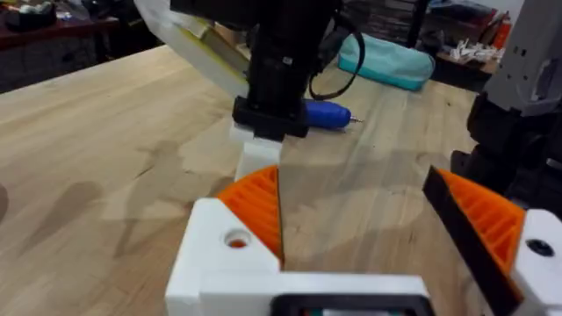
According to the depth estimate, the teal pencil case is 78.9 cm from the camera.
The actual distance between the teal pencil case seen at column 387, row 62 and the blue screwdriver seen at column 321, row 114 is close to 34.8 cm.
